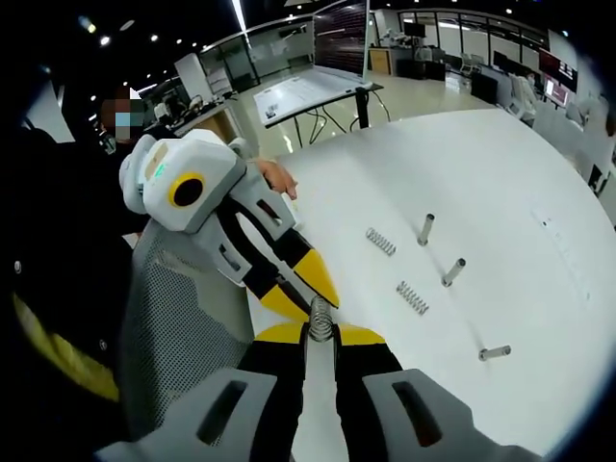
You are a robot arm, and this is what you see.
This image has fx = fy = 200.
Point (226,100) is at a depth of 61 inches.
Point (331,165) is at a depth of 17 inches.
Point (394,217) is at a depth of 13 inches.
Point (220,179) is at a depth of 5 inches.
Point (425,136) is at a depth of 17 inches.
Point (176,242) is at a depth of 10 inches.
